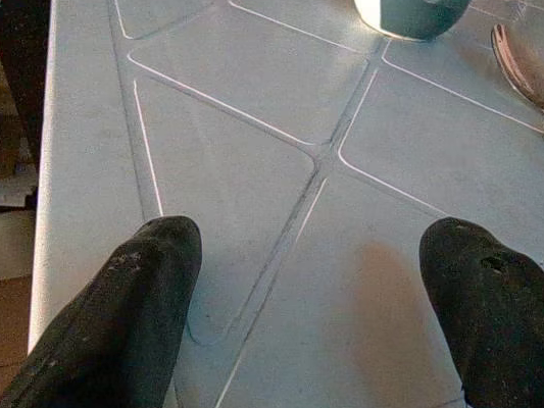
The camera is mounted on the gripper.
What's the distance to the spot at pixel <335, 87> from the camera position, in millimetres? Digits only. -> 210
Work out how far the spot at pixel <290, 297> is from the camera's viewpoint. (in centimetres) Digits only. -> 11.3
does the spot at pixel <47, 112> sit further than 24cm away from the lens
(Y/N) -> N
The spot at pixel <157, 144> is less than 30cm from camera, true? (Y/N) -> Y
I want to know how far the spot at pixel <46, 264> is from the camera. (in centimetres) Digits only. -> 10.4
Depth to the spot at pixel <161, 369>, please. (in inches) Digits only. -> 2.9
